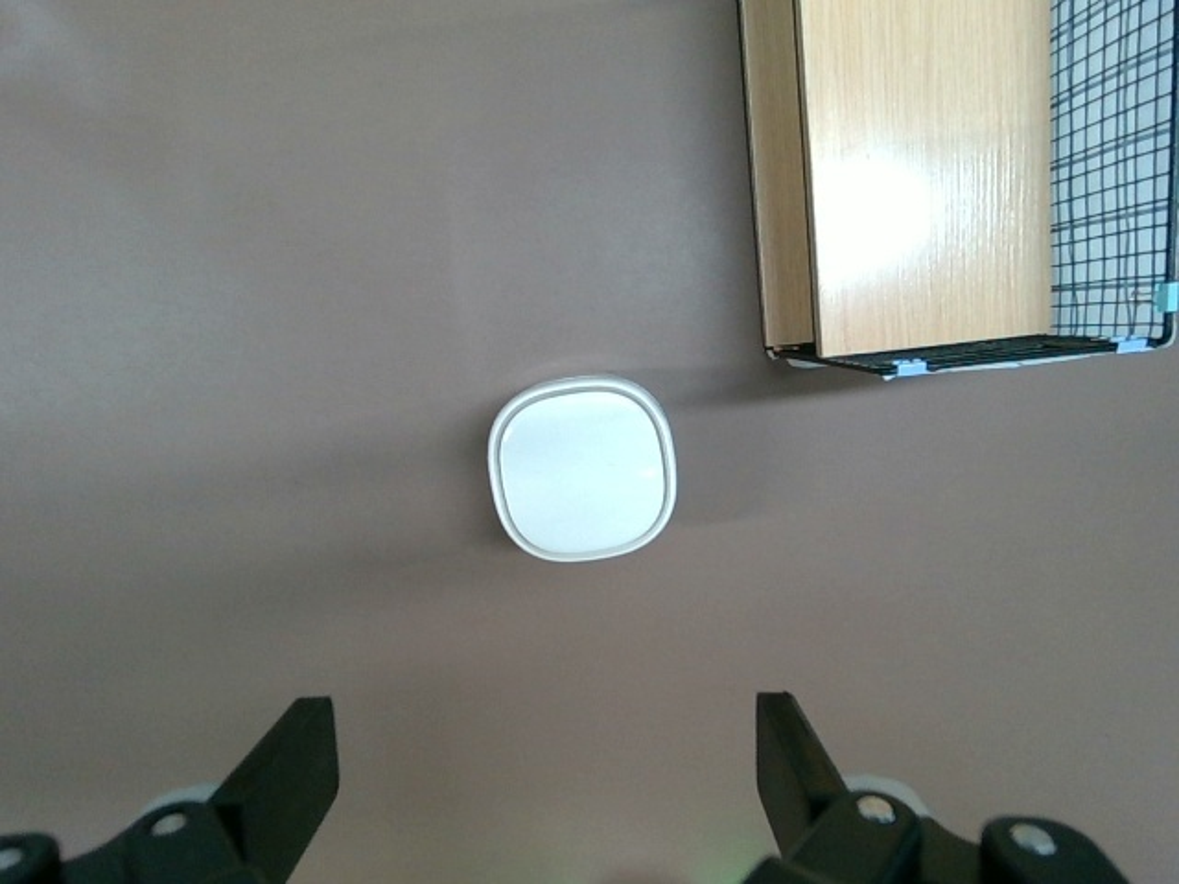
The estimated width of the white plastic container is 5.2 inches.
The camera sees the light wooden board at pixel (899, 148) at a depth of 17.7 inches.
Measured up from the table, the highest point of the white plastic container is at 5.6 inches.
